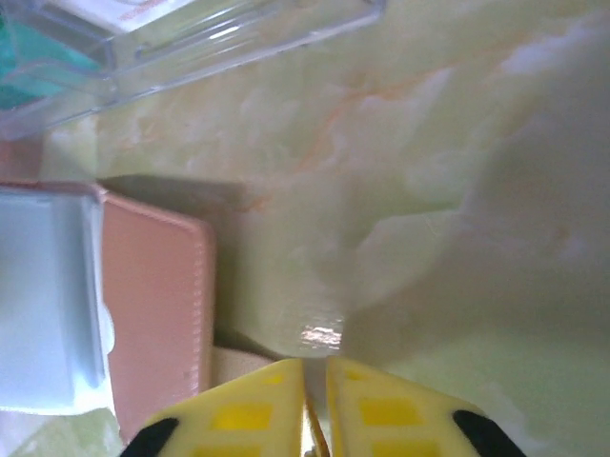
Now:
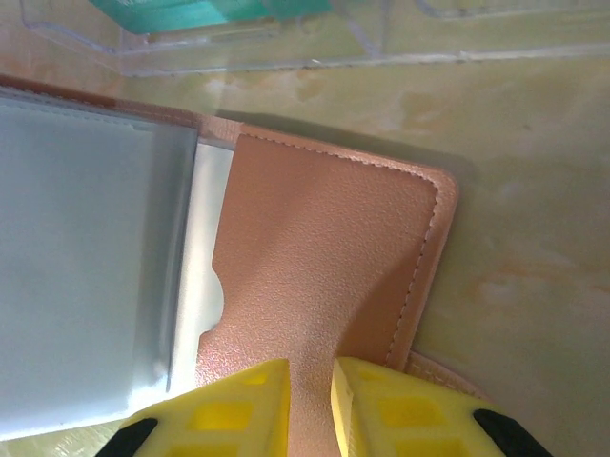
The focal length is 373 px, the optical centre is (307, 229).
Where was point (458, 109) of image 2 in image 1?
[160, 122]
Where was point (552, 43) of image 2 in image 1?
[184, 74]
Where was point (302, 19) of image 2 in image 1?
[84, 83]
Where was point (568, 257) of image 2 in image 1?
[221, 196]
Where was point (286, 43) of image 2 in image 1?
[81, 100]
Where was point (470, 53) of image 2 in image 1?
[156, 88]
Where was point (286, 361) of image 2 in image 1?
moved
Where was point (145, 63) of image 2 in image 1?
[17, 128]
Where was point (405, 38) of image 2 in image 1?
[128, 85]
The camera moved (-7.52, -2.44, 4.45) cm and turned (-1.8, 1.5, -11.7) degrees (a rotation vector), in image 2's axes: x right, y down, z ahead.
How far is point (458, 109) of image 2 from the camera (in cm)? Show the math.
Match in image 1: (160, 122)
Lens distortion: small
Without the rotation = (160, 122) rotated by (1.8, -1.5, 11.7) degrees = (174, 79)
Parallax in x = 174 - 458 = -284 px
Pixels from centre = 174 - 307 = -133 px
Depth = (focal length · move right - pixels from centre · move ahead) / parallax = (373 · (-7.52) - (-133) · 4.45) / (-284) = (-2804.96 - (-591.85)) / (-284) = -2213.11 / (-284) = 7.8 cm
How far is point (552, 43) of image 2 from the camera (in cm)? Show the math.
Match in image 1: (184, 74)
Lens distortion: small
Without the rotation = (184, 74) rotated by (1.8, -1.5, 11.7) degrees = (207, 35)
Parallax in x = 207 - 552 = -345 px
Pixels from centre = 207 - 307 = -100 px
Depth = (focal length · move right - pixels from centre · move ahead) / parallax = (373 · (-7.52) - (-100) · 4.45) / (-345) = (-2804.96 - (-445)) / (-345) = -2359.96 / (-345) = 6.8 cm
